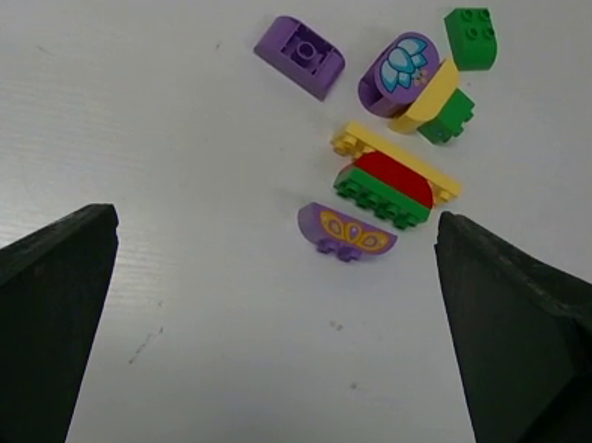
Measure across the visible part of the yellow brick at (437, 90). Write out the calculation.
True span ~ 6.4 cm
Edge pixels: (403, 132), (457, 68)
Span in the image = sqrt((457 - 403)**2 + (132 - 68)**2) = 84 px
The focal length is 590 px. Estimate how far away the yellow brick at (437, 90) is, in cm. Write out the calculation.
Depth = focal length * true span / span in the image = 590 * 6.4 / 84 = 45.0 cm
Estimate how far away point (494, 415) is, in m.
0.105
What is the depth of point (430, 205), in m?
0.408
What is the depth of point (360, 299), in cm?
40.9
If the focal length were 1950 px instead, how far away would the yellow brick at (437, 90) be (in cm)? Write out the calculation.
Depth = focal length * true span / span in the image = 1950 * 6.4 / 84 = 148.6 cm
